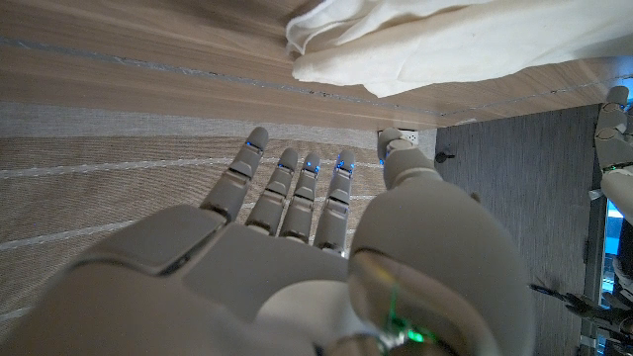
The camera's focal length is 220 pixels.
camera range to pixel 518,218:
155.4 centimetres
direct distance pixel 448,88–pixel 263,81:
29.6 centimetres
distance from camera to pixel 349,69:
21.2 centimetres
